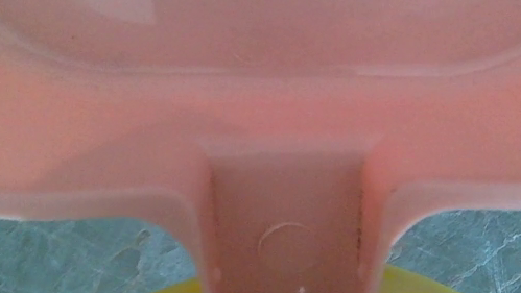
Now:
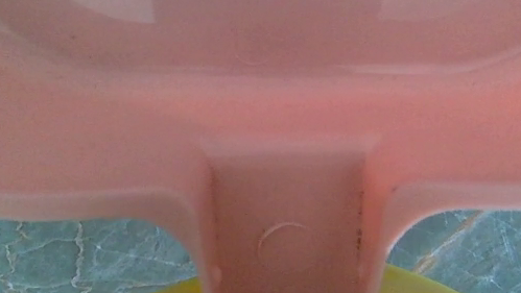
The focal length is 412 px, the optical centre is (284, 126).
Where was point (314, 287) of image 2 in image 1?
moved
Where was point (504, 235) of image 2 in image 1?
hidden
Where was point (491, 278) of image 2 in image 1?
hidden
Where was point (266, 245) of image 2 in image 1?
moved
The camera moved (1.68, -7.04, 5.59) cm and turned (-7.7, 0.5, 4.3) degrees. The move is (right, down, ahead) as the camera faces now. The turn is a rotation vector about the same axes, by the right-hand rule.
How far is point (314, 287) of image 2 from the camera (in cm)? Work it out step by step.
Match in image 1: it moved, so can't triangulate
Depth ≈ 6.6 cm
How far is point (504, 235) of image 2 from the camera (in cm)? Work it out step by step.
Match in image 1: hidden, so can't triangulate
Depth ≈ 12.1 cm
